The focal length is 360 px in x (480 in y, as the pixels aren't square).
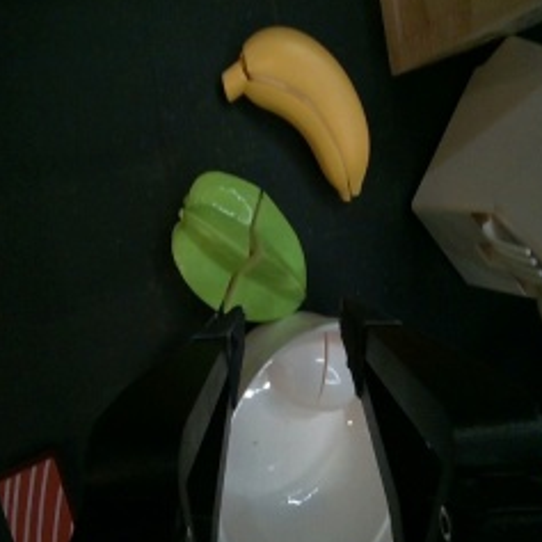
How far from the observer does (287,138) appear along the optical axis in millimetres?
213

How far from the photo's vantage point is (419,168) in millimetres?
253

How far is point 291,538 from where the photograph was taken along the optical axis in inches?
8.11

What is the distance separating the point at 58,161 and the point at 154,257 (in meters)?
0.054

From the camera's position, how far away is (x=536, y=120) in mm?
198

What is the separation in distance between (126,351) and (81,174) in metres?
0.068

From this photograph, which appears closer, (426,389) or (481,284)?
(426,389)

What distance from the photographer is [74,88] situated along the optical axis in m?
0.167

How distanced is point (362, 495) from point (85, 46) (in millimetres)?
235

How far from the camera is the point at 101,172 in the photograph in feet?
0.569

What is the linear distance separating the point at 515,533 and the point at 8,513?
204mm

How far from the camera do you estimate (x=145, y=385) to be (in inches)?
3.46

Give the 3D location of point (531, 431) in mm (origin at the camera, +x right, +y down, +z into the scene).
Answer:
(52, 24, 70)

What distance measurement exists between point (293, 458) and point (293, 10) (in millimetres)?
203

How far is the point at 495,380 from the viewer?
0.262 feet

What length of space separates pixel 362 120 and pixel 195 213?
10.4cm

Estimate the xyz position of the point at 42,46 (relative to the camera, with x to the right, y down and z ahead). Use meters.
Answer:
(-0.103, -0.076, 0.162)

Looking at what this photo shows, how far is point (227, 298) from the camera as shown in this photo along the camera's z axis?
6.91 inches

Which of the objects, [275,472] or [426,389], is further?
[275,472]

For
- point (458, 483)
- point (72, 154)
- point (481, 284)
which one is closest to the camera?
point (458, 483)

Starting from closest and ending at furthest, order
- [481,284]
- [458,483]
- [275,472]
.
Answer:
[458,483] → [275,472] → [481,284]

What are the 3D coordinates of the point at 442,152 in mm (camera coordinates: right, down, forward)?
(119, -62, 249)
